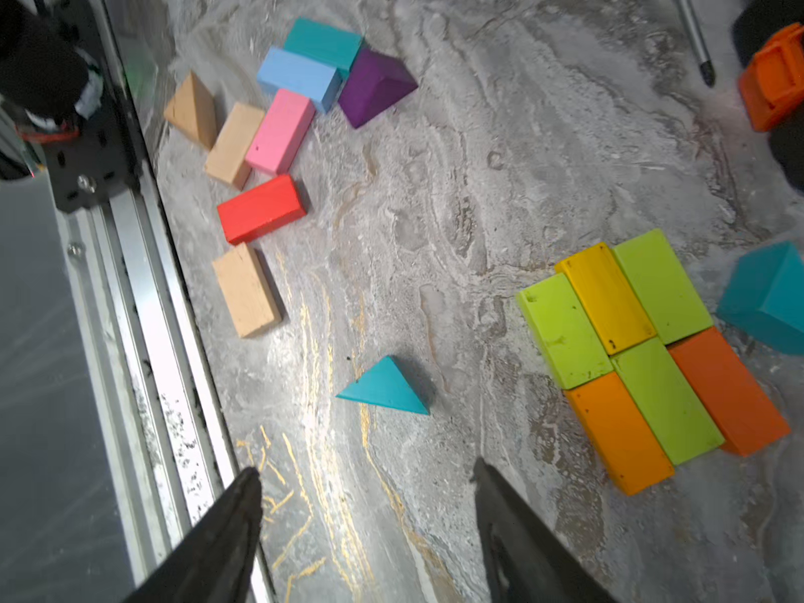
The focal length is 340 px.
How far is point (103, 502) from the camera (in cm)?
23.7
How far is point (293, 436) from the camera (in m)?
0.231
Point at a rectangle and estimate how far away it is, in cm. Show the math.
Position in the image: (644, 355)
Edge pixels: (642, 415), (690, 386)
Span in pixels = √((690 - 642)² + (415 - 386)²) = 56 px
True span ≈ 3.1 cm
Depth = focal length · true span / span in pixels = 340 · 3.1 / 56 = 18.8 cm
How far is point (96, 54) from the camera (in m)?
0.292
